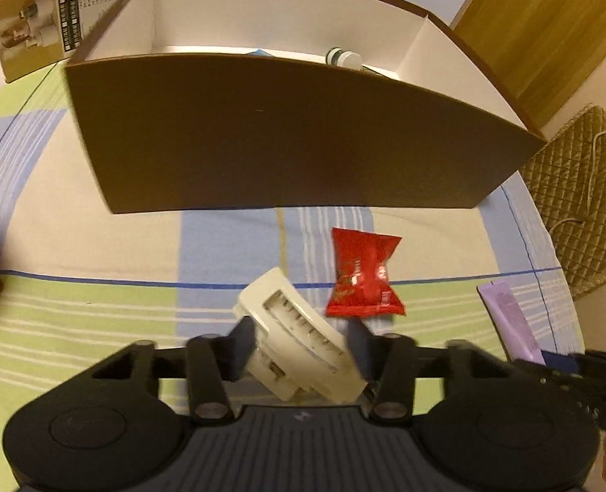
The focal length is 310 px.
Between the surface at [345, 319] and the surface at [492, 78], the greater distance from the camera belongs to the surface at [492, 78].
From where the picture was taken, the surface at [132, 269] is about 17.1cm away.
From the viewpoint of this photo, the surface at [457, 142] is 18.5cm away.
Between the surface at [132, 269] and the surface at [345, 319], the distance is 14.2cm.
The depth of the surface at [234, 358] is 10.2cm.
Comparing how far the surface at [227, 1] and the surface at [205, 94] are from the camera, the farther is the surface at [227, 1].
